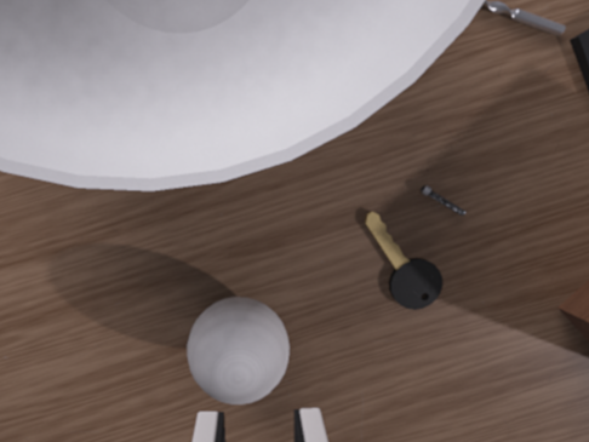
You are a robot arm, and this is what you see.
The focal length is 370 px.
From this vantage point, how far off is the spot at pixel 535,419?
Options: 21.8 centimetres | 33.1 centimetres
21.8 centimetres
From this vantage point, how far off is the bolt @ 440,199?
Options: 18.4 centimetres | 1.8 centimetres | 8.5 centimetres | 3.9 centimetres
18.4 centimetres
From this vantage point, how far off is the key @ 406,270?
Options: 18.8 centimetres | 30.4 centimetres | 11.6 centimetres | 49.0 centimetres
18.8 centimetres
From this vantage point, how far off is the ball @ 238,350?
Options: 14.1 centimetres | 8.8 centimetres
14.1 centimetres
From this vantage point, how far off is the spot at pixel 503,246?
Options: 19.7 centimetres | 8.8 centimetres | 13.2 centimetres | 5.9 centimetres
19.7 centimetres
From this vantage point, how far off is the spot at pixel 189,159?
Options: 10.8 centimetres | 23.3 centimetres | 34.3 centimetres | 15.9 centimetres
10.8 centimetres
